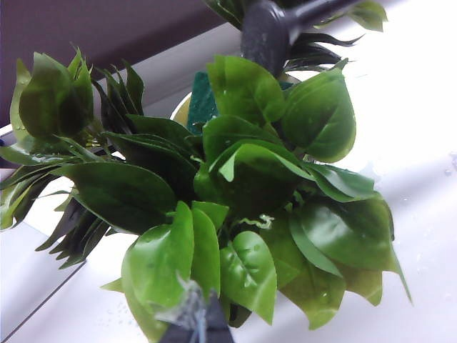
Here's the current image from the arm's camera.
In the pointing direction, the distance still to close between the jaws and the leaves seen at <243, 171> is 9 cm.
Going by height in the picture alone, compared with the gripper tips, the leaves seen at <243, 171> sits higher.
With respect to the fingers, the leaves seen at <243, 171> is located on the right.
